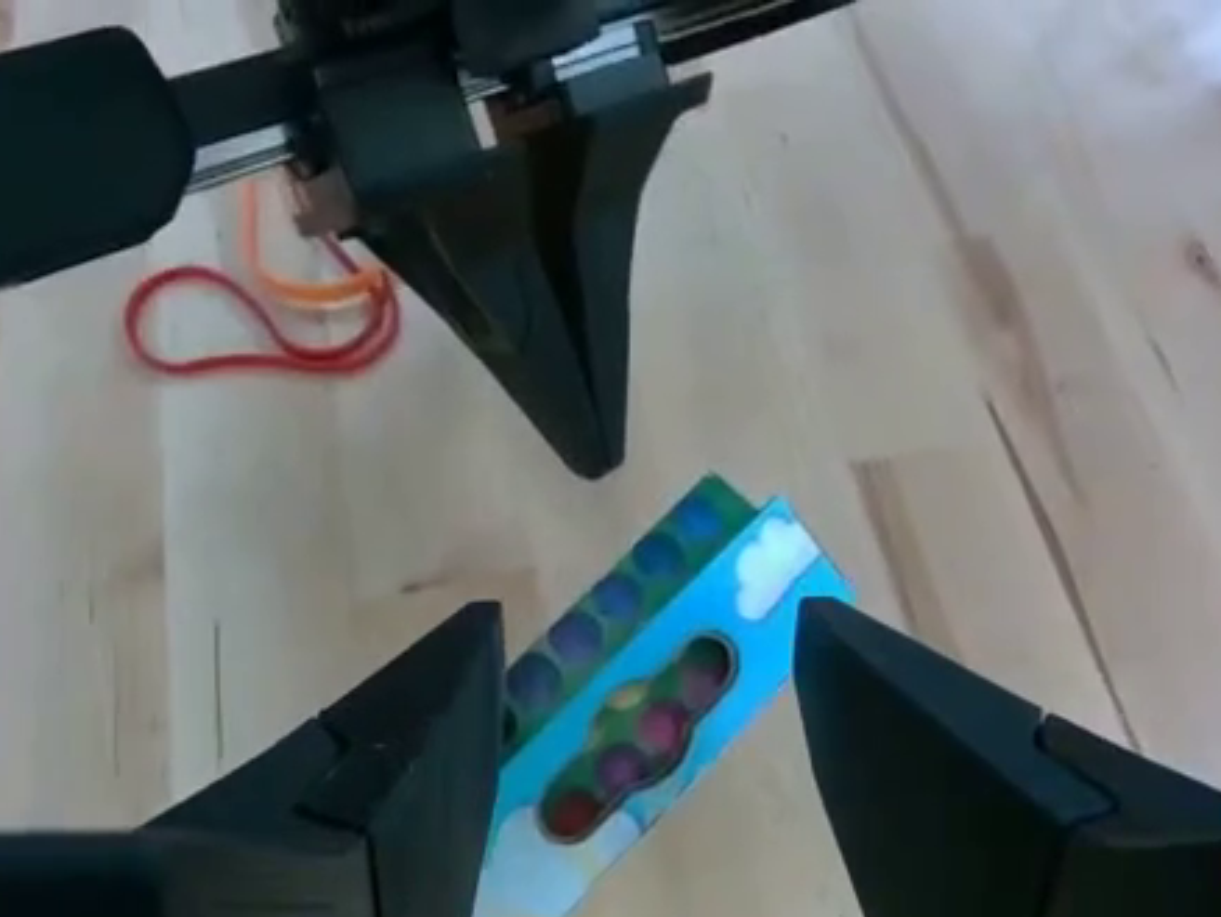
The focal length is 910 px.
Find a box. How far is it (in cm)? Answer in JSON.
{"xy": [639, 684], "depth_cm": 12.1}
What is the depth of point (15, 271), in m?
0.120
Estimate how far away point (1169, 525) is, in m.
0.237
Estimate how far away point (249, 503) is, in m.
0.231
